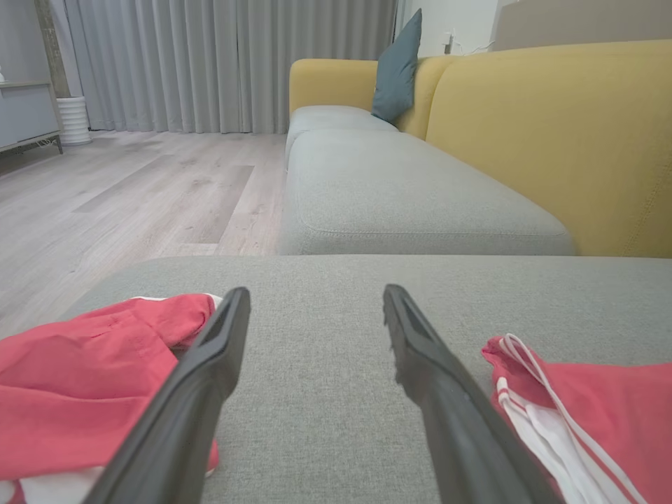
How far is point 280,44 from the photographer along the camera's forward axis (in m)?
3.27

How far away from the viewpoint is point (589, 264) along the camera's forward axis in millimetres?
459

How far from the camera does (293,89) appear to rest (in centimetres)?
266.4

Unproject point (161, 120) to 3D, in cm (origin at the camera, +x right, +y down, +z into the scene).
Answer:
(-178.9, -135.0, 342.2)

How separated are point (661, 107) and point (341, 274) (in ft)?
2.01

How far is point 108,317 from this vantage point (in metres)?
0.25

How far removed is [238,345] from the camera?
0.08m

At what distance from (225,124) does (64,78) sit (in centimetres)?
139.2

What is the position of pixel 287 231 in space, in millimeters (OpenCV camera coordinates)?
(-98, -41, 687)

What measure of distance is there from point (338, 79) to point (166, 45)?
1835mm

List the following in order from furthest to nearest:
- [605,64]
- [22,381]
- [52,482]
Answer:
[605,64] > [22,381] > [52,482]

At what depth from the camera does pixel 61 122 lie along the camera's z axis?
2.42 m

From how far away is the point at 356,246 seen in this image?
0.61 metres

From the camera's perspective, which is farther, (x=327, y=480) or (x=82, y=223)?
(x=82, y=223)

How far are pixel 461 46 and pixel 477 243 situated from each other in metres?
1.79

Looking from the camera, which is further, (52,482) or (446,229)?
(446,229)

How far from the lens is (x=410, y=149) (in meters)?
1.17
